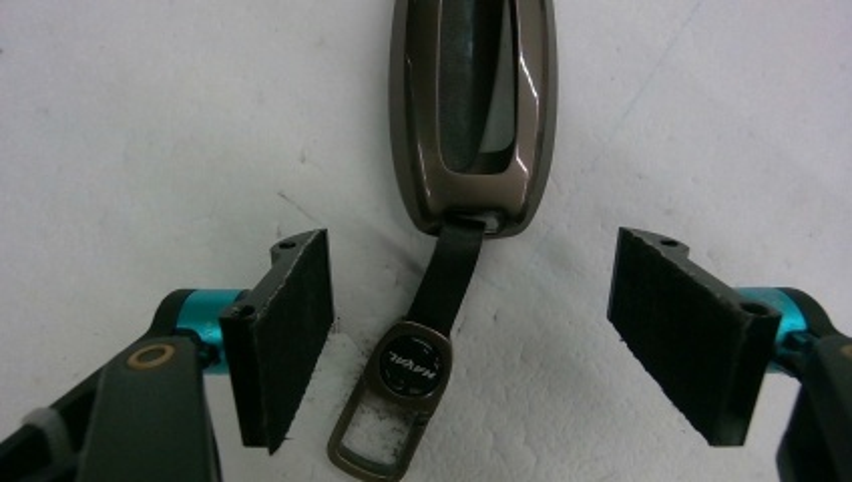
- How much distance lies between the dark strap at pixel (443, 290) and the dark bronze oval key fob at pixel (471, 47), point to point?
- 6.0 centimetres
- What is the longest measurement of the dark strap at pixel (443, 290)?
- 2.8 centimetres
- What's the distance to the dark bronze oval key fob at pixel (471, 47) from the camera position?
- 10.6 centimetres
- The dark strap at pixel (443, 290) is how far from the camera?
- 10.8 centimetres
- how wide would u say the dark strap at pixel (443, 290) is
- 1.0 centimetres
